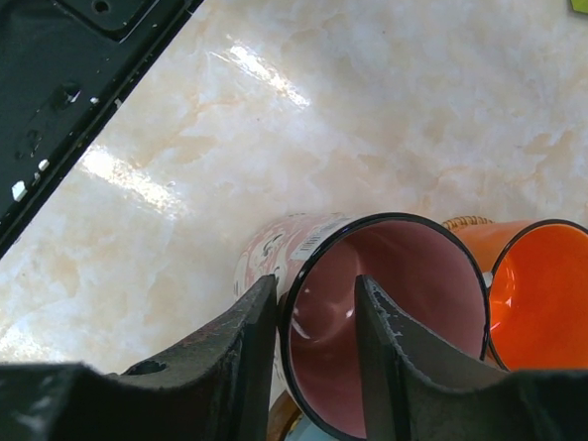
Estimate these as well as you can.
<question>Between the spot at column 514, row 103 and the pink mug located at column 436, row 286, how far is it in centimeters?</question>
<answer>20.2 cm</answer>
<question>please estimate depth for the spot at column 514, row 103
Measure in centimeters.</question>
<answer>31.4 cm</answer>
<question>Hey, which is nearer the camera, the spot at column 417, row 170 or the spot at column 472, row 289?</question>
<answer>The spot at column 472, row 289</answer>
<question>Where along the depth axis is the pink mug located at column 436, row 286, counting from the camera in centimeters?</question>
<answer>18.8 cm</answer>
